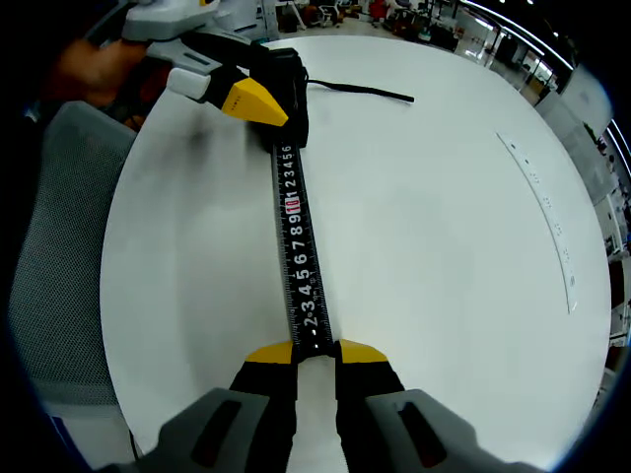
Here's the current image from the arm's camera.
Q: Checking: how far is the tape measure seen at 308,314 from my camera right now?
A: 0.11 meters.
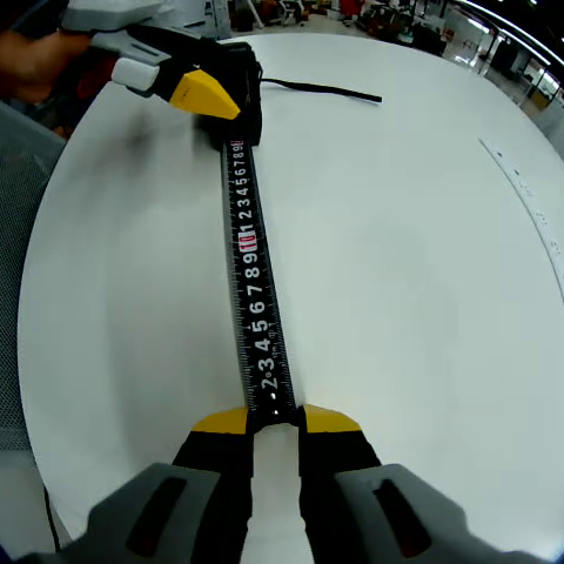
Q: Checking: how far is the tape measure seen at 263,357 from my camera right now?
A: 0.12 meters.
